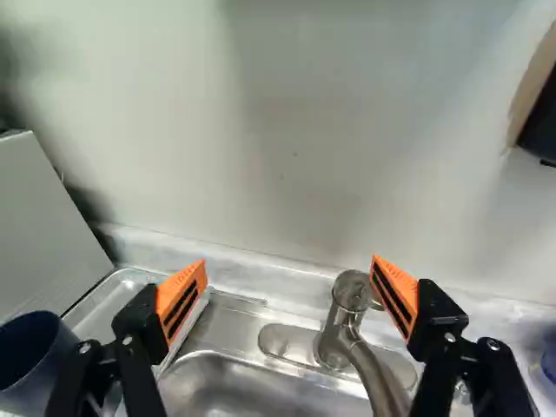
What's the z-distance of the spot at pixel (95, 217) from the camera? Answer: 19.0 inches
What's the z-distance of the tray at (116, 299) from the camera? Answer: 17.1 inches
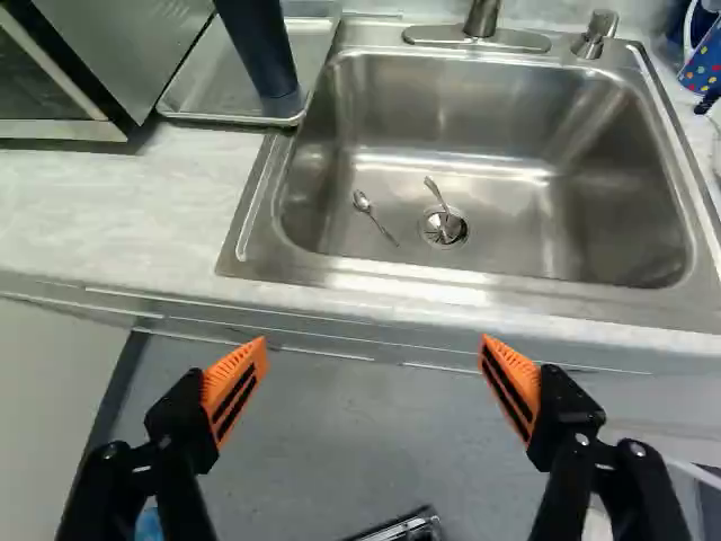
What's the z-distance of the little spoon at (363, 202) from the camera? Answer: 23.2 inches
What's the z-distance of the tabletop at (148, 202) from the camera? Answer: 14.6 inches
